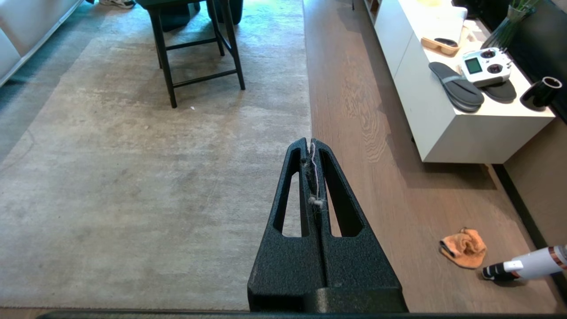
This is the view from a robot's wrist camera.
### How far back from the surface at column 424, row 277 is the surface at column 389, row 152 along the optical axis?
about 1.2 feet

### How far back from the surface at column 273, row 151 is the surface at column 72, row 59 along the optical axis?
about 1.2 feet

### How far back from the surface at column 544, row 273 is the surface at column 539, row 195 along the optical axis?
about 0.7 feet

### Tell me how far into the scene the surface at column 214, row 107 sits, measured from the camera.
about 5.2 feet

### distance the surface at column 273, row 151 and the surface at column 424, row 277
about 2.7 feet

